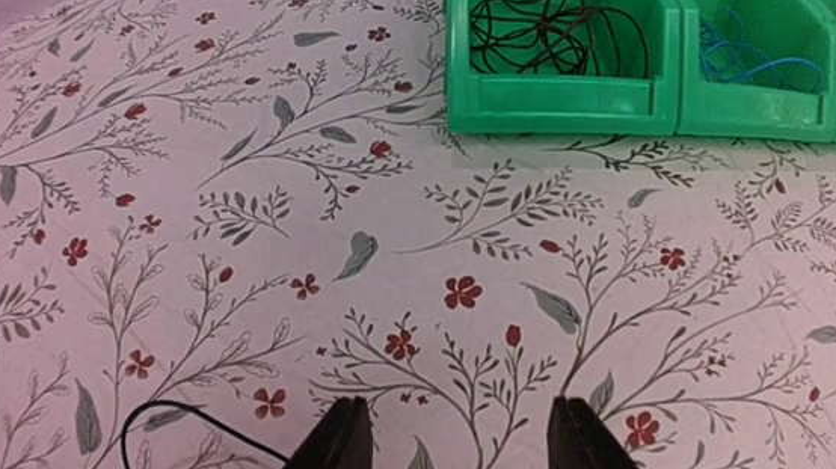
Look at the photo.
Query: How far does the hand need to go straight ahead to be even with the green three-part plastic bin seen at 803,8? Give it in mm.
Result: 231 millimeters
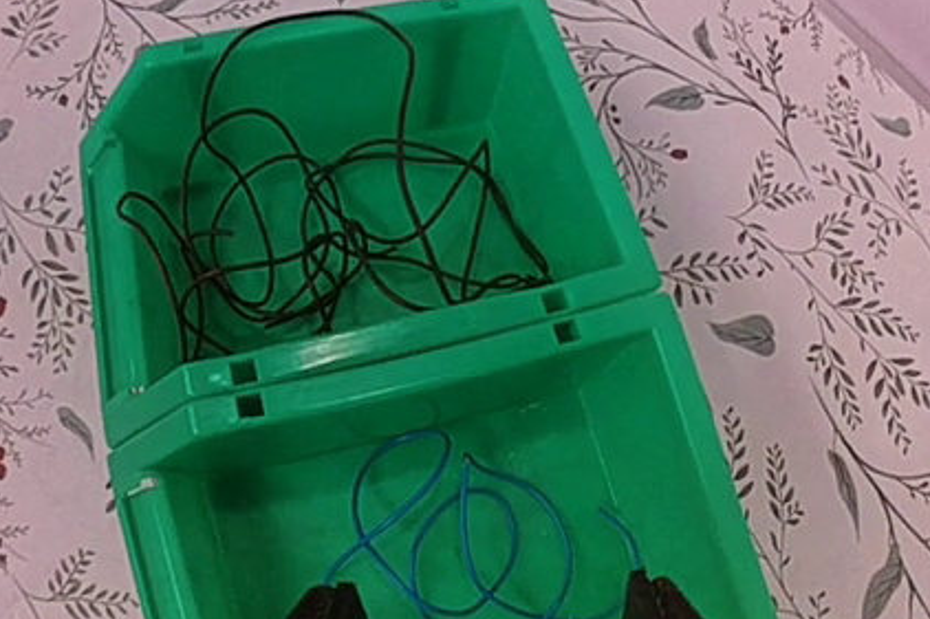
Query: How far does the hand need to go straight ahead to be even with the green three-part plastic bin seen at 228,543? Give it in mm.
Result: 107 millimeters
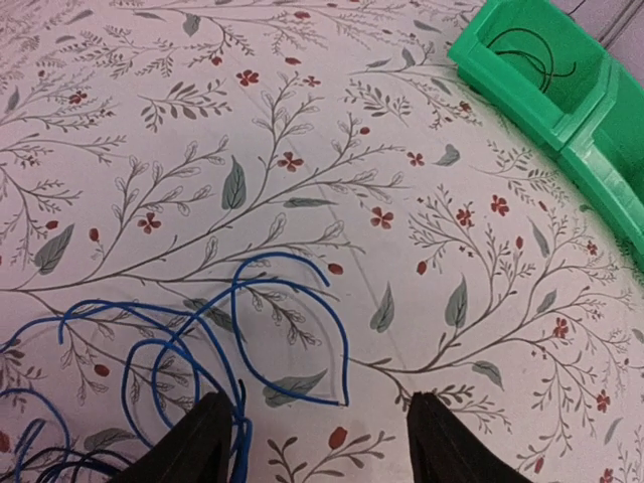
Query: How far does the hand need to go straight ahead to be even with the green three-part plastic bin seen at 587,120? Give it in mm.
Result: 157 millimeters
